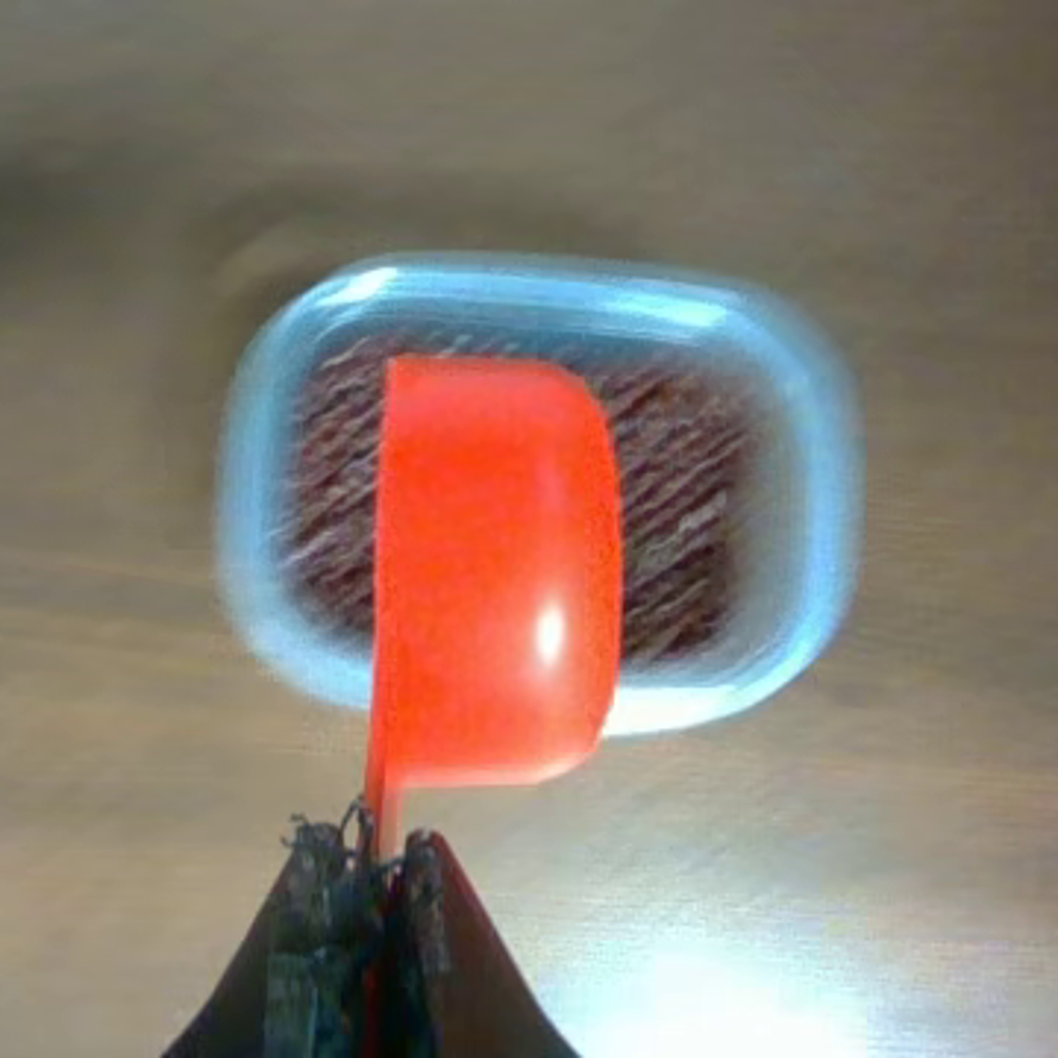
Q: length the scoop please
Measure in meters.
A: 0.052 meters.
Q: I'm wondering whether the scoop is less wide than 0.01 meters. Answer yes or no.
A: No.
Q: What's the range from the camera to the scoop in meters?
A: 0.108 meters.
